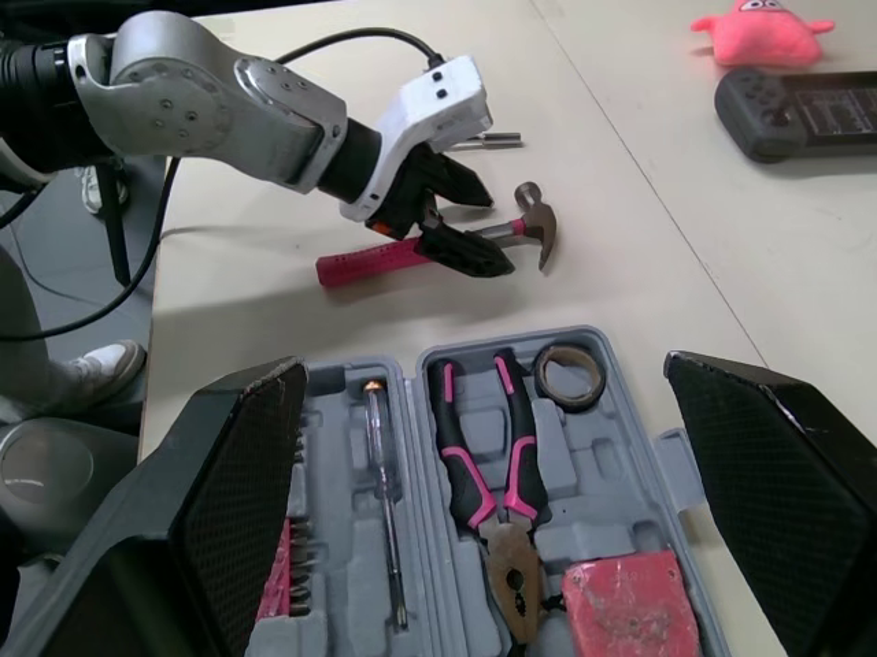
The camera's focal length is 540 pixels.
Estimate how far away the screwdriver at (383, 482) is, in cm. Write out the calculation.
Real size ≈ 13.0 cm
Edge pixels: (376, 380), (394, 626)
Size in pixels = √((394 − 376)² + (626 − 380)²) = 247 px
Depth = focal length × real size ÷ size in pixels = 540 × 13.0 ÷ 247 = 28.4 cm
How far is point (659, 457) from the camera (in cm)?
28.6
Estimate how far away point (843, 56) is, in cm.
52.5
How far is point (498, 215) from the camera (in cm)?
41.4
